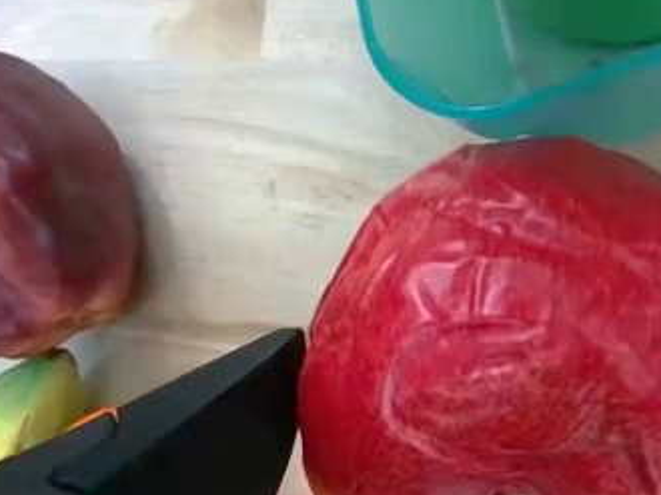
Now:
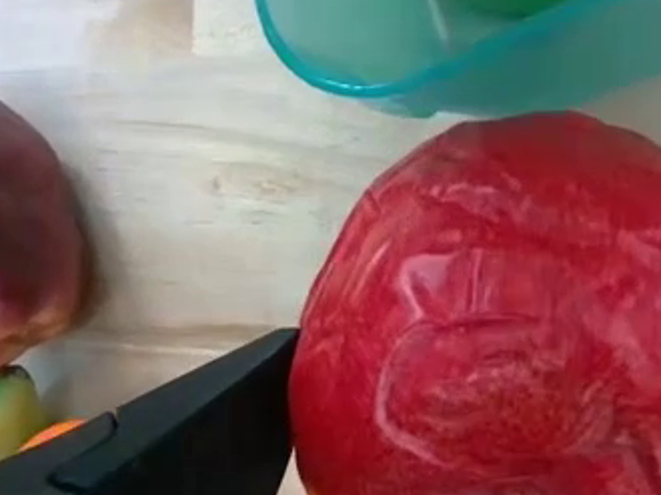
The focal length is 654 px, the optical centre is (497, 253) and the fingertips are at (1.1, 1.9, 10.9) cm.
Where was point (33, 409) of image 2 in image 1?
[74, 392]
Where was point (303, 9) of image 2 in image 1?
[402, 25]
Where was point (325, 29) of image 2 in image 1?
[421, 46]
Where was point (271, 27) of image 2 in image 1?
[374, 40]
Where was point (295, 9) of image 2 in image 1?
[396, 24]
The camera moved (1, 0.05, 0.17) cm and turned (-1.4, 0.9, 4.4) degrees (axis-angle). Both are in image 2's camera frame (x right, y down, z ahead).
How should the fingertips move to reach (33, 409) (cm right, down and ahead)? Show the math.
Match in image 1: (74, 392)
Lens distortion: small
Without the rotation = (74, 392) rotated by (1.4, -0.9, -4.4) degrees = (73, 409)
Disparity in x = 73 - 33 = 40 px
Pixels from centre = 73 - 497 = -424 px
Depth = (focal length · move right - pixels from centre · move ahead) / disparity = (654 · 1 - (-424) · 0.17) / 40 = (654 - (-72.08)) / 40 = 726.08 / 40 = 18.2 cm
Right of the camera ≈ -13.1 cm
Down from the camera ≈ 4.4 cm
Offset = (right, down, depth) - fingertips = (-13.1, 4.4, 18.2) - (1.1, 1.9, 10.9) = (-14.2, 2.5, 7.3) cm
Between the fingers? no
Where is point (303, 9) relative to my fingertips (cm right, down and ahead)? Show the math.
Match in image 1: (402, 25)
Lens distortion: small
Without the rotation = (402, 25) rotated by (1.4, -0.9, -4.4) degrees = (373, 15)
Disparity in x = 373 - 303 = 70 px
Pixels from centre = 373 - 497 = -124 px
Depth = (focal length · move right - pixels from centre · move ahead) / disparity = (654 · 1 - (-124) · 0.17) / 70 = (654 - (-21.08)) / 70 = 675.08 / 70 = 9.6 cm
Right of the camera = (x - centre x) · depth / focal length = (303 - 497) · 9.6 / 654 = -2.8 cm
Down from the camera = (y - centre y) · depth / focal length = (9 - 253) · 9.6 / 654 = -3.6 cm
Offset = (right, down, depth) - fingertips = (-2.8, -3.6, 9.6) - (1.1, 1.9, 10.9) = (-3.9, -5.5, -1.3) cm
Between the fingers? no
